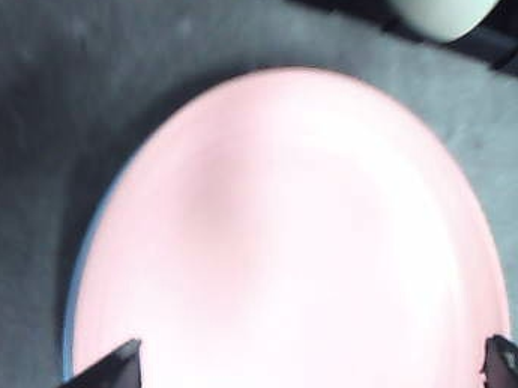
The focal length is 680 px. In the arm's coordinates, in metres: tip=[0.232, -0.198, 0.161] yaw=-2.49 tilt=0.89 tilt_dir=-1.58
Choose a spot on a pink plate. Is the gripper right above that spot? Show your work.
Pink plate: at (292, 247)
Spot straight below the gripper: (69, 384)
Error right in the image ≈ 0.082 m
Error up in the image ≈ 0.055 m
Image right, in the arm's axes = (cos(yaw), sin(yaw)) = (cos(-2.49), sin(-2.49)) = (-0.795, -0.606)
Image up, in the arm's axes = (-sin(yaw), cos(yaw)) = (0.606, -0.795)
Move = error right · image right + error up · image up = 0.082 · (-0.795, -0.606) + 0.055 · (0.606, -0.795) = (-0.032, -0.093) m
Target = tip + move = (0.232, -0.198) + (-0.032, -0.093) = (0.200, -0.291) m
Distance to move = √((-0.032)² + (-0.093)²) = 0.098 m
Lined up (within 0.02 m)? 0.098 ≥ 0.02, so no
